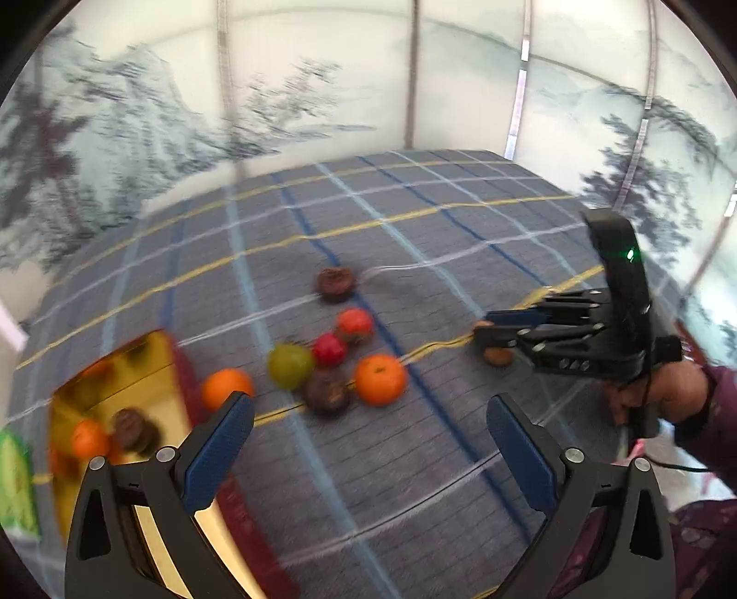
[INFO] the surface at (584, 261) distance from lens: 362 mm.
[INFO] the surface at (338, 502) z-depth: 161 mm.
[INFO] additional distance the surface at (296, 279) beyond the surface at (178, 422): 120 mm.
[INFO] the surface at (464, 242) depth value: 368 mm.
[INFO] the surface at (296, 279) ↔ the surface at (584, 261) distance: 441 mm.
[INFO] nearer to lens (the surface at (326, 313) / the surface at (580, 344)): The surface at (580, 344).
